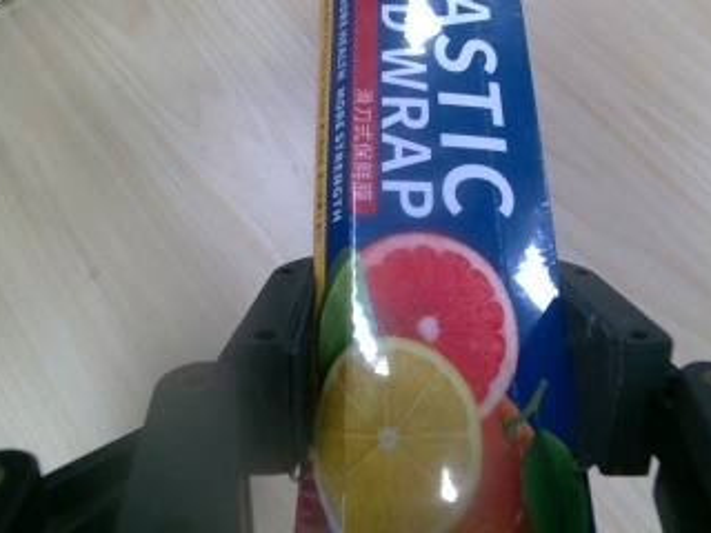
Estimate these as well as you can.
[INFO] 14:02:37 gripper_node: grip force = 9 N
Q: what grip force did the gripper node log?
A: It logged a grip force of 9 N.
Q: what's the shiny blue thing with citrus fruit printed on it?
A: It's a box of plastic food wrap.
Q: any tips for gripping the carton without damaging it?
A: Squeeze it gently by its sides, since thin cardboard can crush, and watch for any cutter on it.
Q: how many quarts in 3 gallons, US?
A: 12 quarts
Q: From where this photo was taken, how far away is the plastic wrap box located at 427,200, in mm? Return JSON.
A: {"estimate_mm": 78}
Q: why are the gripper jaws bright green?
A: They aren't, they're black.
